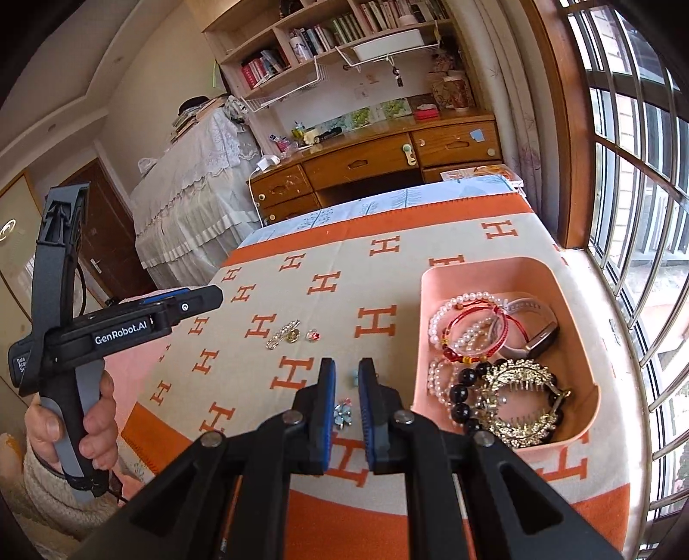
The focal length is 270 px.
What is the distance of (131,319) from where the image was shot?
110mm

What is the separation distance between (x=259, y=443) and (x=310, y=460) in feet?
0.051

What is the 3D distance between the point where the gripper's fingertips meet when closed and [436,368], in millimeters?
118

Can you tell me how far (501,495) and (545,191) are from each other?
3.615 ft

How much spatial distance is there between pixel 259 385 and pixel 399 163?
0.966m

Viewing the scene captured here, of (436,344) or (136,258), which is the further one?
(136,258)

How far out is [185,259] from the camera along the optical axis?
1.592 meters

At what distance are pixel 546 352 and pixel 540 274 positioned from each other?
0.243ft

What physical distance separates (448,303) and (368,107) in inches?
57.39

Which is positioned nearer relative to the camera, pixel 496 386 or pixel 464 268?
pixel 496 386

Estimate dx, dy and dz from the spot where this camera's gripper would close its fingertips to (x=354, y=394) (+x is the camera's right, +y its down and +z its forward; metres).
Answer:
(0.008, 0.054, 0.103)

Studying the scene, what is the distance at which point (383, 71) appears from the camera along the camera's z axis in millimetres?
1034

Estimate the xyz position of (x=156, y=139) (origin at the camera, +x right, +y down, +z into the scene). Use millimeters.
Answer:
(-1612, -1338, 1507)

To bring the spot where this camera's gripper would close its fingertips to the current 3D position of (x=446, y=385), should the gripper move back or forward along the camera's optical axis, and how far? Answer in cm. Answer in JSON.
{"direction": "forward", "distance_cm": 6.8}

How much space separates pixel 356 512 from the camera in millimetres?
149

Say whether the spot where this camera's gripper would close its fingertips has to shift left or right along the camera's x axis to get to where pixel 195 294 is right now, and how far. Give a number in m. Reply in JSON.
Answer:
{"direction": "left", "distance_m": 0.111}

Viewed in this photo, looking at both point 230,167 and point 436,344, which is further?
point 230,167

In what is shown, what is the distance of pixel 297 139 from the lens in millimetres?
1369

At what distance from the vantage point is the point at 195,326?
1.468 ft

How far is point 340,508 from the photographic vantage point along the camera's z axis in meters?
0.156

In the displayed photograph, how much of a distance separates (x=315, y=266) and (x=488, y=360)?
30.2 centimetres

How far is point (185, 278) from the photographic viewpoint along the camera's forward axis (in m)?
1.721

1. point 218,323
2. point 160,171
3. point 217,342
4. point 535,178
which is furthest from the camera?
point 160,171

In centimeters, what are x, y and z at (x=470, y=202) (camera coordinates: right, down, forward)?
(21.7, -16.3, 39.8)

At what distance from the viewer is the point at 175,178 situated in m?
1.363

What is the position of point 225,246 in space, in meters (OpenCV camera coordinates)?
(-0.706, -0.299, 1.428)

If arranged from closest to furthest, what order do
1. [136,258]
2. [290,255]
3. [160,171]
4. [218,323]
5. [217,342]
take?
[217,342] → [218,323] → [290,255] → [160,171] → [136,258]
